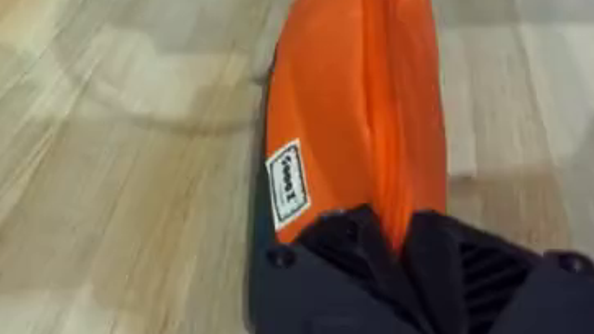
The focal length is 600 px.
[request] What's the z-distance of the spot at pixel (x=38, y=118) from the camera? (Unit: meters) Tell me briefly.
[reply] Around 0.310m.
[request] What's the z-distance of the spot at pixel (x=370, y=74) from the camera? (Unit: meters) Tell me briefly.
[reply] Around 0.227m.
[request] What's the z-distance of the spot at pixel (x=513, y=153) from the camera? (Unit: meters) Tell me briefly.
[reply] Around 0.359m.
